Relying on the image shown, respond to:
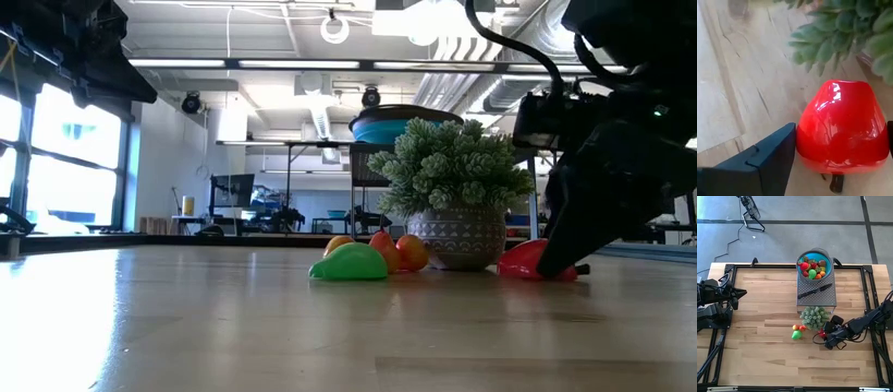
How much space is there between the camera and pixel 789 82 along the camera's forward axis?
0.126 m

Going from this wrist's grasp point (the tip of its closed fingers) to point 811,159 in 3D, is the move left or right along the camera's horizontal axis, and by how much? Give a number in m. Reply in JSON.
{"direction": "left", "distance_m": 0.022}

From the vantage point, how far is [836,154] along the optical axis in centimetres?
8.6

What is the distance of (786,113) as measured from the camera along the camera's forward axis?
12.1cm

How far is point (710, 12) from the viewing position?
157 mm

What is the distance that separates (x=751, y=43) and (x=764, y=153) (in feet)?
0.316

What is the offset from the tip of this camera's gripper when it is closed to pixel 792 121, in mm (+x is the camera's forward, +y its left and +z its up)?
(14, 32, 3)

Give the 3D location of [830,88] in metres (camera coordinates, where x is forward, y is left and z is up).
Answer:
(0.097, -0.020, 0.005)

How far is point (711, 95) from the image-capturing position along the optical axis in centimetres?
13.8

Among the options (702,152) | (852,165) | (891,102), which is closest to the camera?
(852,165)

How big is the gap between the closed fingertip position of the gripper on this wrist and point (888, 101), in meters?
0.034

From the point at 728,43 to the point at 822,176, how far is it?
0.118 meters

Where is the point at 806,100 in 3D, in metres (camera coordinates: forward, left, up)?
(0.120, -0.008, -0.002)

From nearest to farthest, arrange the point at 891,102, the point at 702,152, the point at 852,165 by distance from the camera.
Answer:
the point at 852,165 → the point at 891,102 → the point at 702,152

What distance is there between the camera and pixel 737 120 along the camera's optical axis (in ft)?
0.422

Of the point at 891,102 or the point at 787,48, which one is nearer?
the point at 891,102

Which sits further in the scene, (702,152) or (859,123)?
(702,152)

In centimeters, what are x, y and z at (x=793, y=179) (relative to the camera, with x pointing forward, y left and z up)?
(11.0, 0.1, -5.0)

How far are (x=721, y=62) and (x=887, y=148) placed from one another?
0.423 ft

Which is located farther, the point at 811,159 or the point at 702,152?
the point at 702,152

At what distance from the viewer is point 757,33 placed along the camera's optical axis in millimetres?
142

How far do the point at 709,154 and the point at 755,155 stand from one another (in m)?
0.074

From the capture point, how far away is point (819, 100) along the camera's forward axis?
0.321 feet

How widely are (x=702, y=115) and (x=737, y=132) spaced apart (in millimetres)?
29

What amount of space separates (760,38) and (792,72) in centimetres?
3.8

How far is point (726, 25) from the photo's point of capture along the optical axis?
5.90 inches

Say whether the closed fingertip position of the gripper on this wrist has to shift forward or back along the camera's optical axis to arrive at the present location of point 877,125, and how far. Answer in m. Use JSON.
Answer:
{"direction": "back", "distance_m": 0.020}
